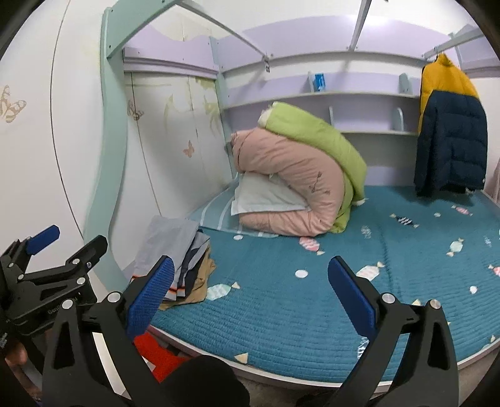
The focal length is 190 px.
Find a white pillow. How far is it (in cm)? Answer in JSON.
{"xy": [259, 193], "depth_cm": 82.9}
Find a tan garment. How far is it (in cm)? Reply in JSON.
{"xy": [198, 293], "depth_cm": 54.9}
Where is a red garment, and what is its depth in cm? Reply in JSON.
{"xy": [157, 352], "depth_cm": 44.6}
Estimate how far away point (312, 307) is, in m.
0.471
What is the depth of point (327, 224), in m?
0.721
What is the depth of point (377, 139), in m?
0.981
